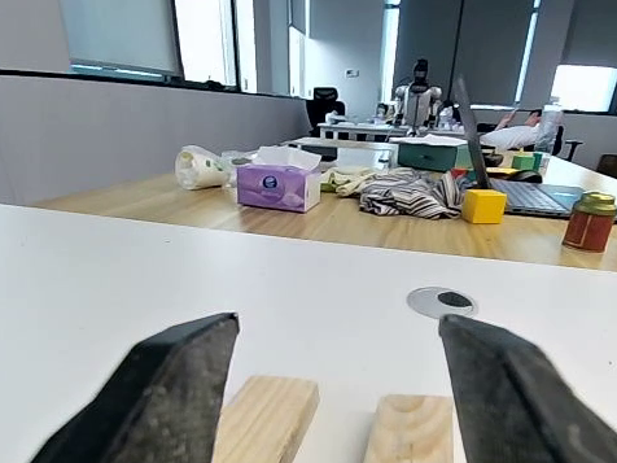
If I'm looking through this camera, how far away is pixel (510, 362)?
About 6.3 cm

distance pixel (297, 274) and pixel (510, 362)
About 28.8 cm

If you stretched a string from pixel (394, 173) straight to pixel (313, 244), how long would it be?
About 36.9 cm

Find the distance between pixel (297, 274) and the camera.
About 34.7 cm

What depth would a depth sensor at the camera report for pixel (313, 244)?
About 41.9 cm

